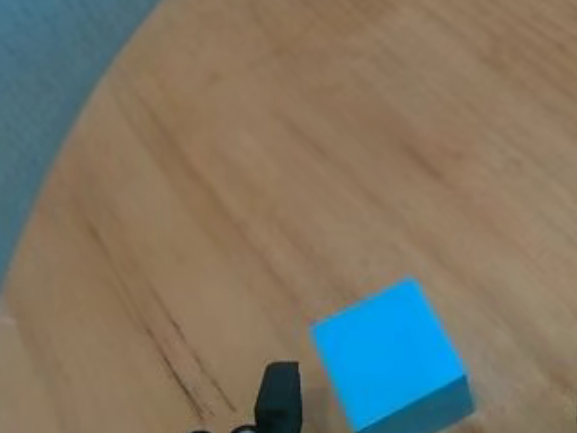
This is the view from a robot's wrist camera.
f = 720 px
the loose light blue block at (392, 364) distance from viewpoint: 0.17 m.
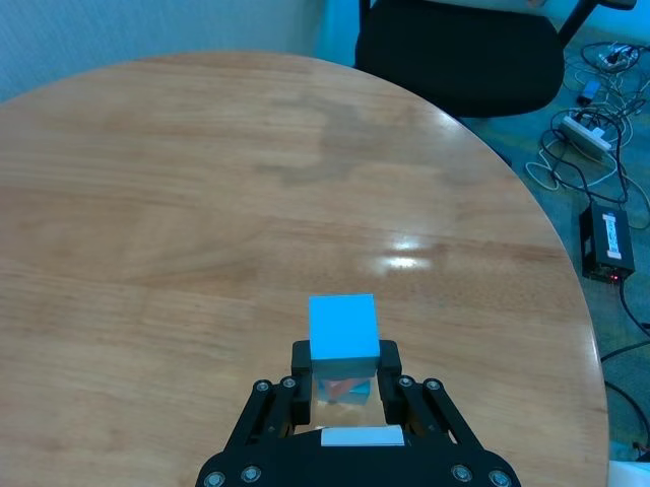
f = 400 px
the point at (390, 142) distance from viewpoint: 0.38 m.
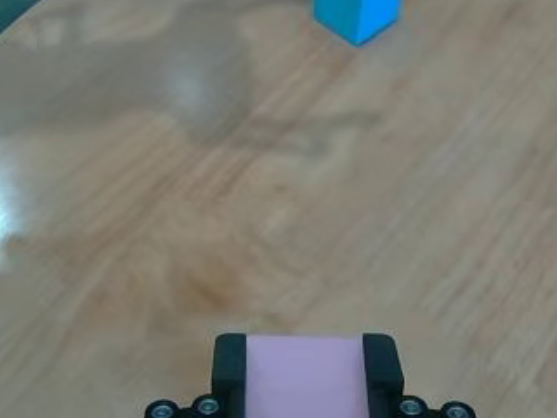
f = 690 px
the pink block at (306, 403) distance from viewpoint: 0.16 m.
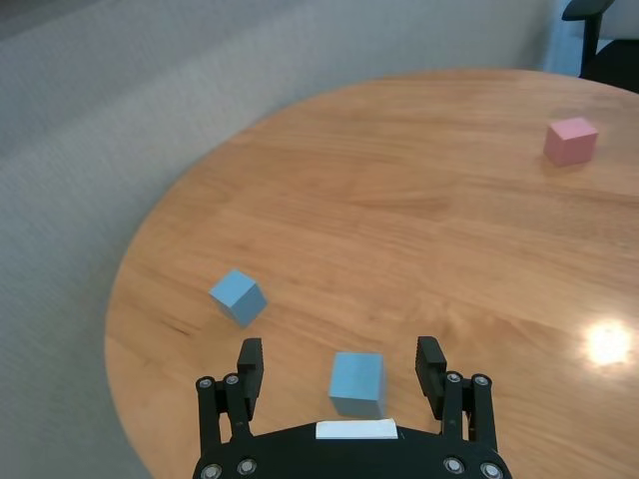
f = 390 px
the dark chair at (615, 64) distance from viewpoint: 1.03 m.
